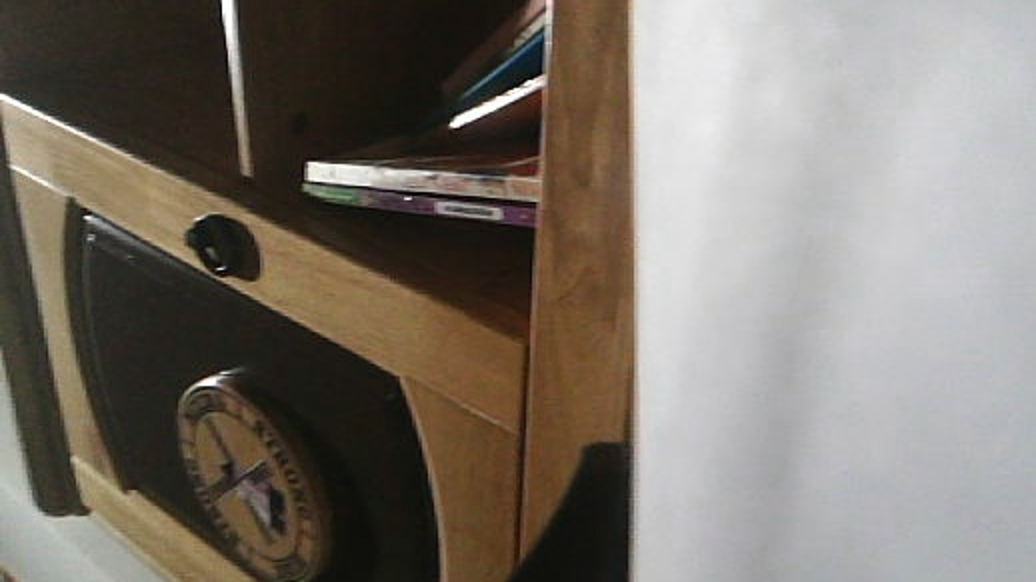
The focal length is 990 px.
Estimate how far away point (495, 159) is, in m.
0.509
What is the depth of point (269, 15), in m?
0.548
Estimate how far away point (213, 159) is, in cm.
62.8
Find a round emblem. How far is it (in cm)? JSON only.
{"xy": [261, 489], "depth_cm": 65.1}
